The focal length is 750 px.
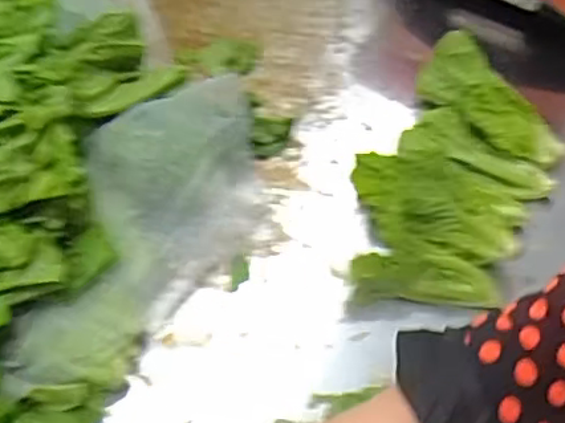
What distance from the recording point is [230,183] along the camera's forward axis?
60.1 centimetres

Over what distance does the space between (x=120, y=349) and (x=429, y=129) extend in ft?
1.059

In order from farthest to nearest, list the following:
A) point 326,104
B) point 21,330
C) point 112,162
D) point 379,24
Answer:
point 379,24 → point 326,104 → point 112,162 → point 21,330

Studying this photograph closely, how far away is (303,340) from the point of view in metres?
0.554

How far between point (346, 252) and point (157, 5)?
314mm

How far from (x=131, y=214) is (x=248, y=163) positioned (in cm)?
13.5

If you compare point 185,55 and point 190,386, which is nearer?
point 190,386

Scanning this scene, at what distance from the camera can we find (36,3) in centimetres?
53.3

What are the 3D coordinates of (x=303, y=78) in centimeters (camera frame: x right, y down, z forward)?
(1.9, -12.3, 69.5)

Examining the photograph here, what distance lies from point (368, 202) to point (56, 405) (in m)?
0.285

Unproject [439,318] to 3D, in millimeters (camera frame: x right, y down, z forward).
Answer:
(121, 82, 576)

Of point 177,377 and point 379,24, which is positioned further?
point 379,24

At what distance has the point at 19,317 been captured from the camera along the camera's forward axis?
487 mm

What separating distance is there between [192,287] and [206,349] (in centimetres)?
5.3

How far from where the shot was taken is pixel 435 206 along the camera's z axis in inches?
22.21

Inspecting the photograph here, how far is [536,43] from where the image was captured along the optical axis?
757 mm

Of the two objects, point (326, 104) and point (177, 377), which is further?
point (326, 104)

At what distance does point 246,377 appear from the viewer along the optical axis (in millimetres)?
532

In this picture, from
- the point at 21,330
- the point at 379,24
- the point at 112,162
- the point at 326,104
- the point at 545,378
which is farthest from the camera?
the point at 379,24

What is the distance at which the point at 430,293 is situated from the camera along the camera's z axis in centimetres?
56.8

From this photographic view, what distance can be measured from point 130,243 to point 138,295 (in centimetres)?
3.7

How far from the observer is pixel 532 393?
331 mm

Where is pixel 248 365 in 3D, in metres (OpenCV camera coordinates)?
(-0.024, 0.111, 0.538)
